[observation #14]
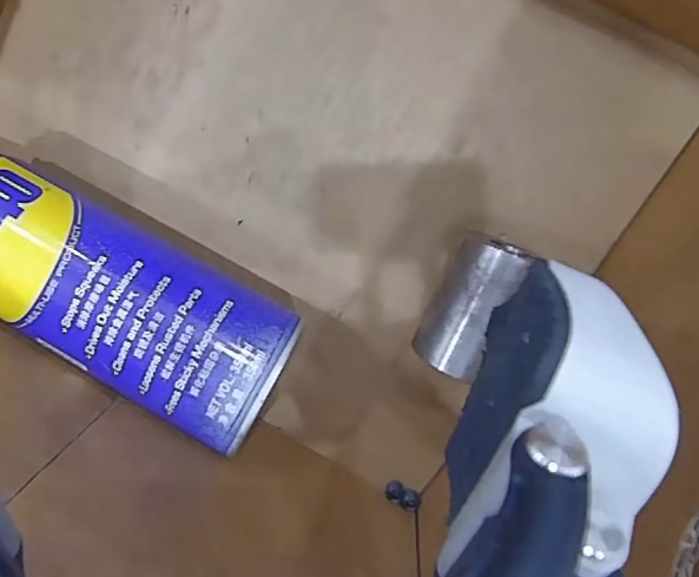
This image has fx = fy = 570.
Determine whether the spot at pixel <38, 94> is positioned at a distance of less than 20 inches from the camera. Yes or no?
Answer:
yes
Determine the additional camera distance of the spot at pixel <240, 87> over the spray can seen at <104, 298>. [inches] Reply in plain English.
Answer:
1.5 inches farther.
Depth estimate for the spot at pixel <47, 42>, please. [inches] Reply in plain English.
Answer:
The camera is 9.3 inches from the spot at pixel <47, 42>.
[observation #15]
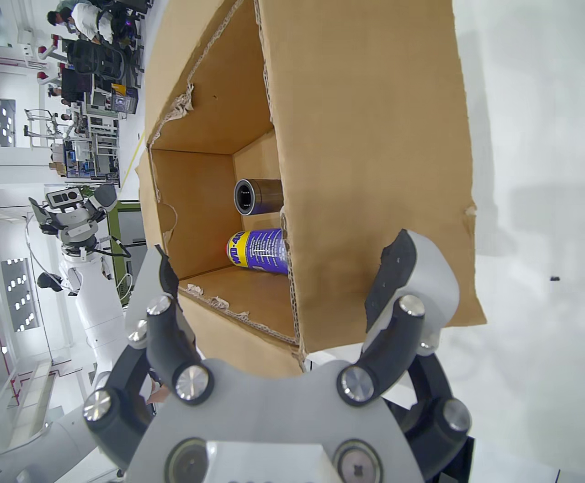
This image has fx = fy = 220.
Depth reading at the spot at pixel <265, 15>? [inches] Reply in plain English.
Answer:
Looks like 4.4 inches.
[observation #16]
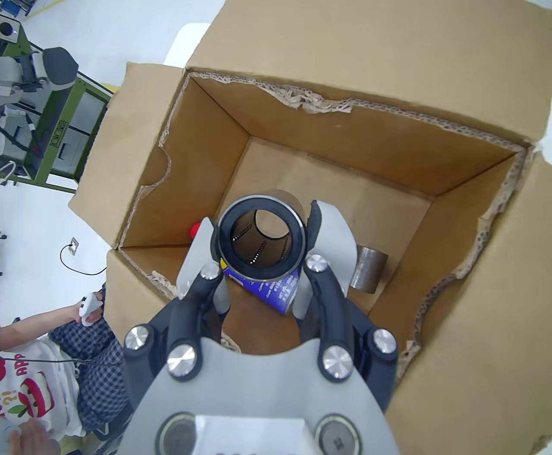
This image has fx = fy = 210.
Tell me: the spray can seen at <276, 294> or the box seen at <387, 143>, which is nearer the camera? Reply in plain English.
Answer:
The nearer one is the box.
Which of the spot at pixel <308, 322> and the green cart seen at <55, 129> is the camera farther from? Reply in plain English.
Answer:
The green cart seen at <55, 129> sits farther back.
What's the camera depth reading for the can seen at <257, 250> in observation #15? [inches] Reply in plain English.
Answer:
The camera is 12.1 inches from the can seen at <257, 250> in observation #15.
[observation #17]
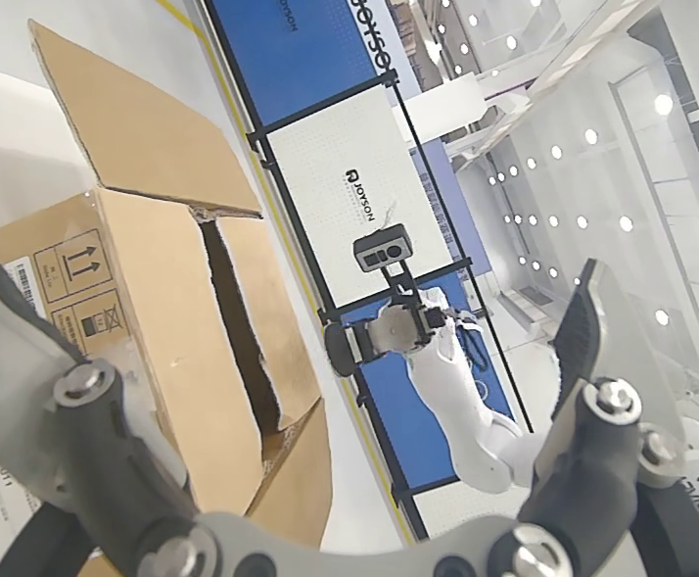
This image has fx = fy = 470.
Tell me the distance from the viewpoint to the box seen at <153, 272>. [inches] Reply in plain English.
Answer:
Maybe 12.1 inches.
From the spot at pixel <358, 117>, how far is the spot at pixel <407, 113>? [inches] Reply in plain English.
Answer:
Best guess: 13.2 inches.
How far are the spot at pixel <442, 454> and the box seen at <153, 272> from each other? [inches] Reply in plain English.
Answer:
They're about 139.9 inches apart.
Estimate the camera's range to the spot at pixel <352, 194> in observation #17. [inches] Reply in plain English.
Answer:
About 129.0 inches.
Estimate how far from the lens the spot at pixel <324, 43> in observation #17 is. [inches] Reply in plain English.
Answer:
It's about 122.5 inches away.
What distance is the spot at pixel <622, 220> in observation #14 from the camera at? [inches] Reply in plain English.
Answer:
Looks like 9.4 inches.
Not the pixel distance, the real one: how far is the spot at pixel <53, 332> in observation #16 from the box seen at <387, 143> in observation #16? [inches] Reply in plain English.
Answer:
Just about 41.6 inches.
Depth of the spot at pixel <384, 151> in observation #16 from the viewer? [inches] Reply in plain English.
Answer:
Estimated at 7.7 inches.
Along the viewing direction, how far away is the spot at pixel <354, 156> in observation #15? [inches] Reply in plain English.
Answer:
Somewhere near 5.0 inches.
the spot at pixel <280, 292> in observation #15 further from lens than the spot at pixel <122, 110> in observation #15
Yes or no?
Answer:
no
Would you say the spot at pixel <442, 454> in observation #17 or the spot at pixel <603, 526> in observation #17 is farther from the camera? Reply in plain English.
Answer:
The spot at pixel <442, 454> in observation #17 is more distant.
